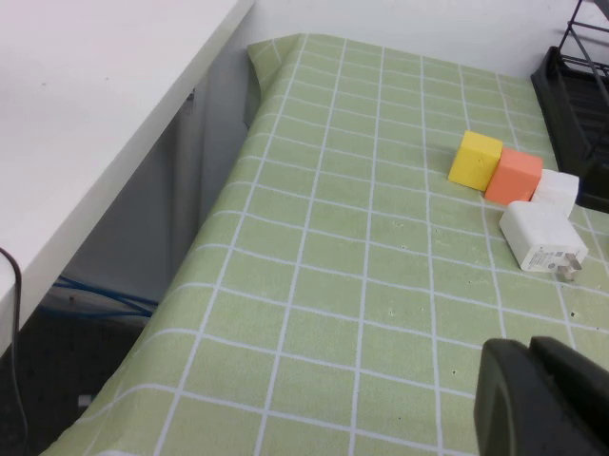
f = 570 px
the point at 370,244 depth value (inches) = 17
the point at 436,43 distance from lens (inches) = 29
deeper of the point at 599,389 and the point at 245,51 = point at 245,51
